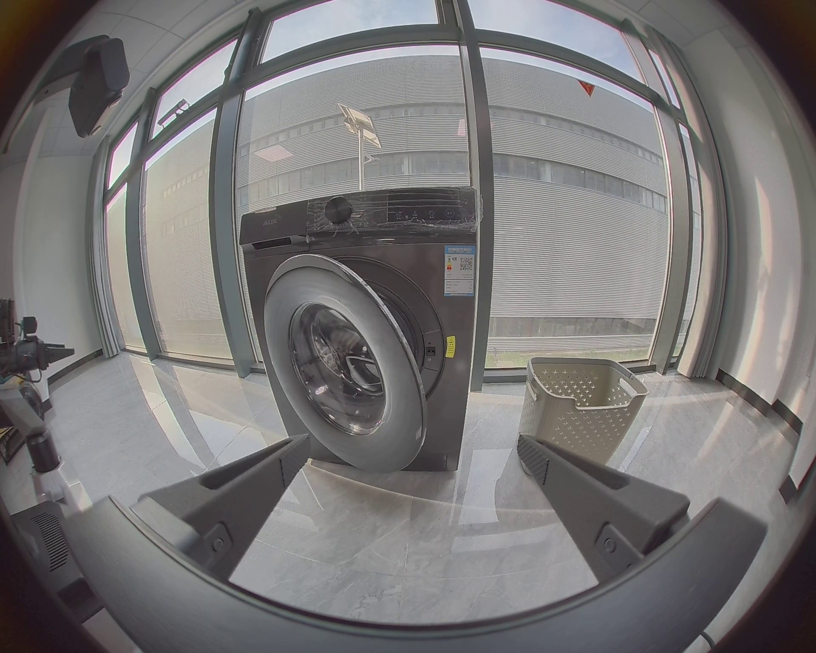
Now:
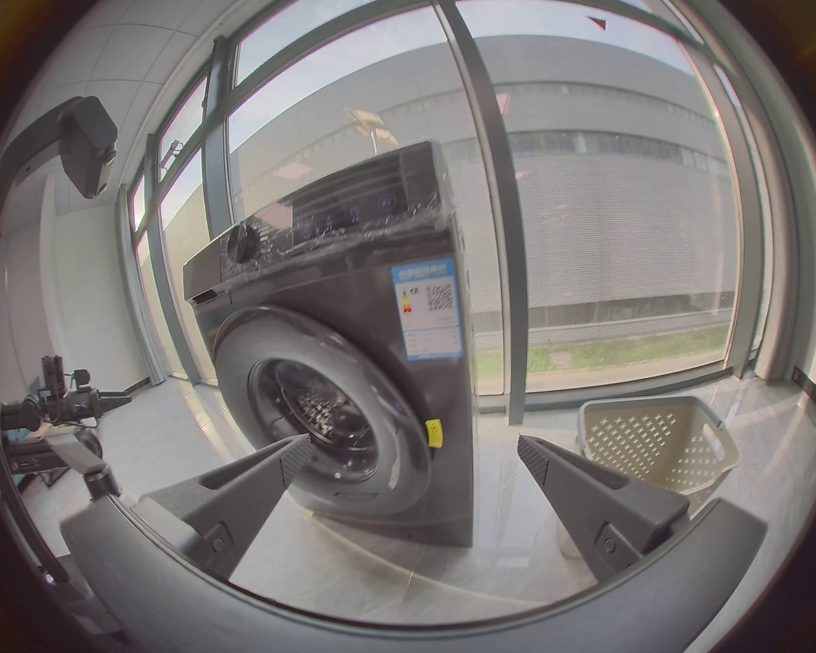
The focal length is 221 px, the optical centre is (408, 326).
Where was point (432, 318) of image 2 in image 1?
[461, 274]
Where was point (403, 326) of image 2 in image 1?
[445, 277]
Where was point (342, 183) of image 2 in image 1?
[424, 195]
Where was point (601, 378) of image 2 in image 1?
hidden
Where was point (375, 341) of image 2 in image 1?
[426, 284]
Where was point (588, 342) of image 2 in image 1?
[532, 330]
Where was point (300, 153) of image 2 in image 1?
[318, 144]
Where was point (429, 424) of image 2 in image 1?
[448, 340]
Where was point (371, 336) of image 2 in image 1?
[424, 281]
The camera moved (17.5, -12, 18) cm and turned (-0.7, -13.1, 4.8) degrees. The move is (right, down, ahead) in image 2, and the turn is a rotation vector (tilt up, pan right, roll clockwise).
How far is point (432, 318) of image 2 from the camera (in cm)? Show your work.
In image 1: (461, 274)
Lens distortion: small
With the camera's turn undone = (461, 274) rotated by (0.7, 13.1, -4.8) degrees = (514, 260)
Parallax in x = 514 - 432 = 82 px
Pixels from centre = 514 - 408 = 106 px
Depth = (focal length * move right - pixels from centre * move ahead) / parallax = (221 * 17.5 - 106 * 18) / 82 = (3867.5 - 1908) / 82 = 1959.5 / 82 = 23.9 cm
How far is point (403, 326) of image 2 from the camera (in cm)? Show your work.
In image 1: (445, 277)
Lens distortion: small
With the camera's turn undone = (445, 277) rotated by (0.7, 13.1, -4.8) degrees = (495, 265)
Parallax in x = 495 - 403 = 92 px
Pixels from centre = 495 - 408 = 87 px
Depth = (focal length * move right - pixels from centre * move ahead) / parallax = (221 * 17.5 - 87 * 18) / 92 = (3867.5 - 1566) / 92 = 2301.5 / 92 = 25.0 cm
